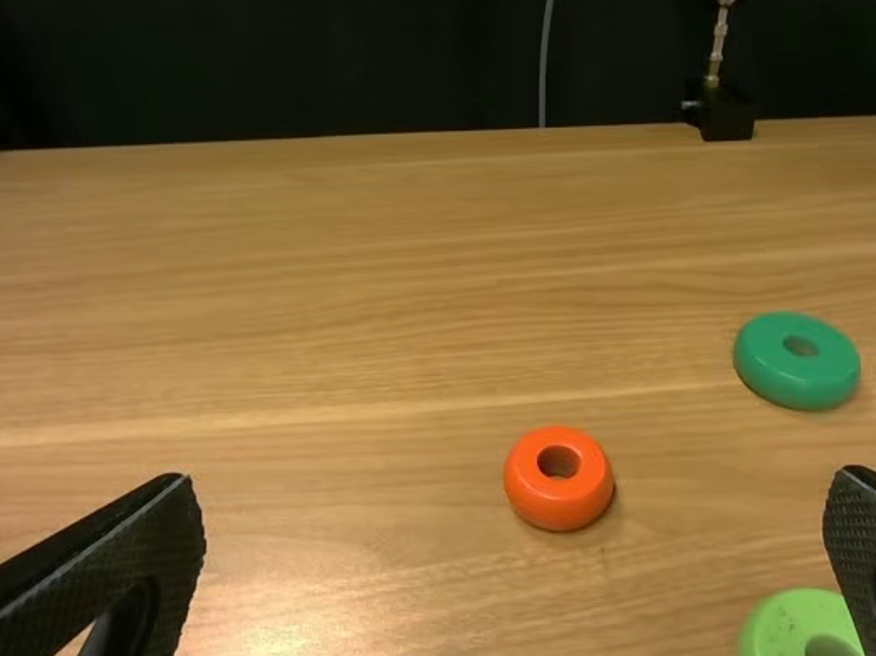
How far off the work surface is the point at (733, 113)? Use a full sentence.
Relative to the work surface, the height of the point at (733, 113) is 2.4 cm.
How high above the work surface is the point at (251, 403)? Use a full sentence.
Relative to the work surface, the height of the point at (251, 403) is 0.0 cm.
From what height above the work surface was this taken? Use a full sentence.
The camera is 22.4 cm above the work surface.
